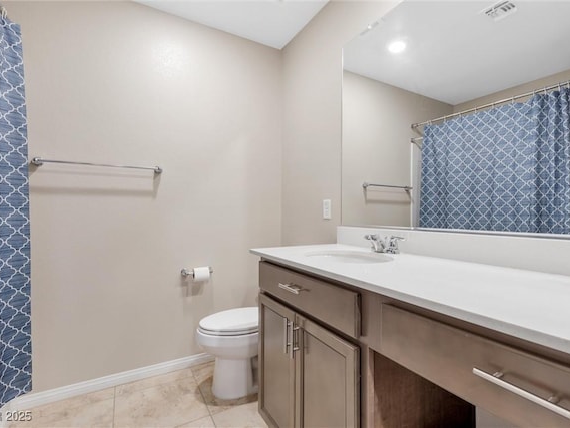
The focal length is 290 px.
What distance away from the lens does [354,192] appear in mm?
1711

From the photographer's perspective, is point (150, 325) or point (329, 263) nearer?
point (329, 263)

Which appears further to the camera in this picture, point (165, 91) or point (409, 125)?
point (165, 91)

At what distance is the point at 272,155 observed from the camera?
2.35 metres

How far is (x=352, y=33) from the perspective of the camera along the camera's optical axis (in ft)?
5.50

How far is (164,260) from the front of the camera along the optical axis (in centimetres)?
196

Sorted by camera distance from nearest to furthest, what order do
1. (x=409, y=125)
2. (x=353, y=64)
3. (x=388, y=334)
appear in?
1. (x=388, y=334)
2. (x=409, y=125)
3. (x=353, y=64)

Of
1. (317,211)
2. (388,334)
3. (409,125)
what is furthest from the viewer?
(317,211)

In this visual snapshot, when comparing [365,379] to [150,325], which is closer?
[365,379]

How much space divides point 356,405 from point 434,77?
1.37 metres

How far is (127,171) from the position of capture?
186cm

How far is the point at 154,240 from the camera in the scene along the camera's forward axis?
1935mm

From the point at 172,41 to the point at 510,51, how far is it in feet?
6.34

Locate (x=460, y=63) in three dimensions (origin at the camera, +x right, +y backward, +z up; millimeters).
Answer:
(748, -1202, 639)

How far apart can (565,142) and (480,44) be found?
52cm

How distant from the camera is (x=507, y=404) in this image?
51 cm

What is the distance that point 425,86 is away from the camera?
1348 mm

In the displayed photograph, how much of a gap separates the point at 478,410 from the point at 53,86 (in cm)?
251

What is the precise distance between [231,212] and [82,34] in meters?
1.38

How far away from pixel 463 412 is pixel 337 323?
0.62 metres

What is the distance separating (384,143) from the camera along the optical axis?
155 cm

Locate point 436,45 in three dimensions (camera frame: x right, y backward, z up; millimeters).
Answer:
(696, -1301, 772)

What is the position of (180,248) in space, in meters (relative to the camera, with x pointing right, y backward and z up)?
(-0.71, -2.01, -0.23)
